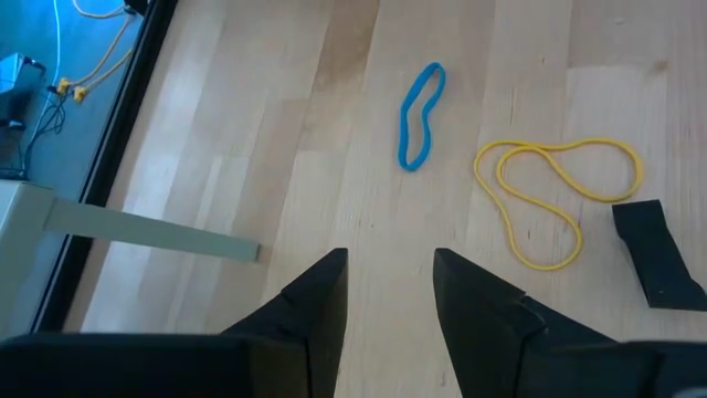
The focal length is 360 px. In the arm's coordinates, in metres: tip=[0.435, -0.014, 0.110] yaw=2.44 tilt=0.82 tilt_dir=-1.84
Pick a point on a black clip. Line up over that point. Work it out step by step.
Black clip: at (654, 265)
Where the gripper would land: (456, 301)
Gap right in the image ~ 0.091 m
Gap up in the image ~ 0.009 m
Image right, in the arm's axes = (cos(yaw), sin(yaw)) = (cos(2.44), sin(2.44)) = (-0.764, 0.645)
Image up, in the arm's axes = (-sin(yaw), cos(yaw)) = (-0.645, -0.764)
Move = gap right * image right + gap up * image up = 0.091 * (-0.764, 0.645) + 0.009 * (-0.645, -0.764) = (-0.075, 0.052) m
New position = tip + move = (0.435, -0.014) + (-0.075, 0.052) = (0.360, 0.038) m
Length of the move = sqrt((-0.075)**2 + 0.052**2) = 0.091 m
Already lined up (within 0.02 m)? 0.091 >= 0.02, so no
